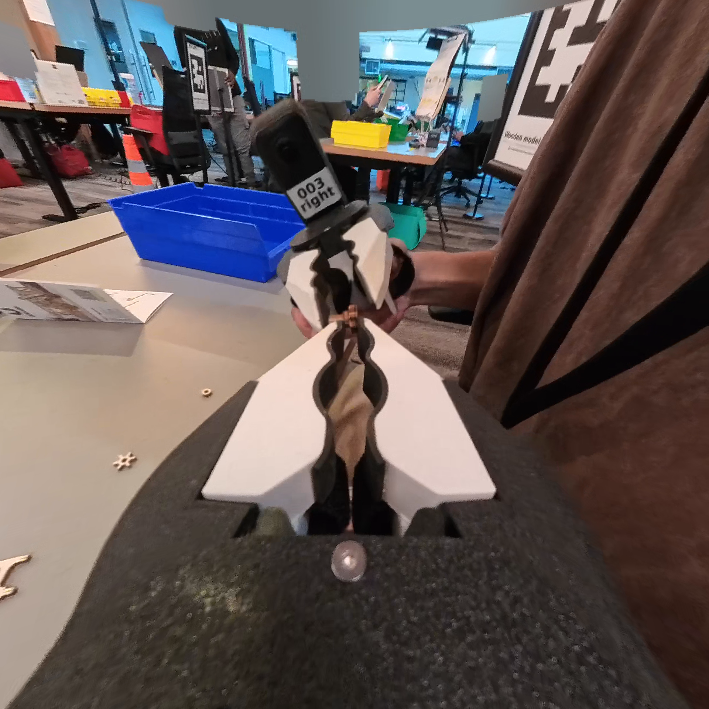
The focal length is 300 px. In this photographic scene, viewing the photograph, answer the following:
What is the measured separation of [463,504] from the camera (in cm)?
6.2

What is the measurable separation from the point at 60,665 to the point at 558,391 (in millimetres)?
214

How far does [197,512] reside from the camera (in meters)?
0.06

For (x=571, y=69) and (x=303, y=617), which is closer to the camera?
(x=303, y=617)

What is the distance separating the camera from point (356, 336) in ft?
0.45

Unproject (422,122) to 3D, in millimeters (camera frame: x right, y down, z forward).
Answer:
(515, -1767, 2262)

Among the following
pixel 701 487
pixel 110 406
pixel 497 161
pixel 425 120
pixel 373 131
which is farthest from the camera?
pixel 425 120

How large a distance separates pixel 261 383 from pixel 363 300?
151 mm

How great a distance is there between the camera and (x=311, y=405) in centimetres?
8.6

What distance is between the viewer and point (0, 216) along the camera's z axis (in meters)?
2.48

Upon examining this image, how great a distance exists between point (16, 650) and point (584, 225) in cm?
39.2

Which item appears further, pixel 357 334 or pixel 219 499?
pixel 357 334

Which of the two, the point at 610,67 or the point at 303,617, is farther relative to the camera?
the point at 610,67

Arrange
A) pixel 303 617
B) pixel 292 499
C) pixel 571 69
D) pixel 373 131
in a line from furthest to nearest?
pixel 373 131, pixel 571 69, pixel 292 499, pixel 303 617

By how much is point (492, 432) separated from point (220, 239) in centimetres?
52.2

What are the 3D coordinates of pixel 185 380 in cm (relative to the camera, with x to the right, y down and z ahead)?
(-18.8, 2.9, 33.1)

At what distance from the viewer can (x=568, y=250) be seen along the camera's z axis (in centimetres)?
17.5

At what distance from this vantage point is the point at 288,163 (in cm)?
22.9

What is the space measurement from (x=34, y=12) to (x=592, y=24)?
6.66 meters

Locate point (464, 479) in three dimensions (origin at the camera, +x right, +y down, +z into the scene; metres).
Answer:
(0.025, 0.028, 0.067)

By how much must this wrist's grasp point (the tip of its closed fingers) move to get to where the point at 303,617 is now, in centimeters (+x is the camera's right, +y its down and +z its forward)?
(-0.7, 5.3, -10.9)

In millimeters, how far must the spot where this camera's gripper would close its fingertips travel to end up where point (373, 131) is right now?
1874

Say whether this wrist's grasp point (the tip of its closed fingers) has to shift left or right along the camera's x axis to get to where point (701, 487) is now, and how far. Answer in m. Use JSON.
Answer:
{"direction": "right", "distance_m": 0.124}

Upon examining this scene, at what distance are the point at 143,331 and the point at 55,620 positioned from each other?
1.007 ft

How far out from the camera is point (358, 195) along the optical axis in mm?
1787

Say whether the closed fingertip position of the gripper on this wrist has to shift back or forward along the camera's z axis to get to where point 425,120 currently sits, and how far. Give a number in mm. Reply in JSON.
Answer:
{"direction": "forward", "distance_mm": 2023}

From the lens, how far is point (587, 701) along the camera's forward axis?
0.122 ft
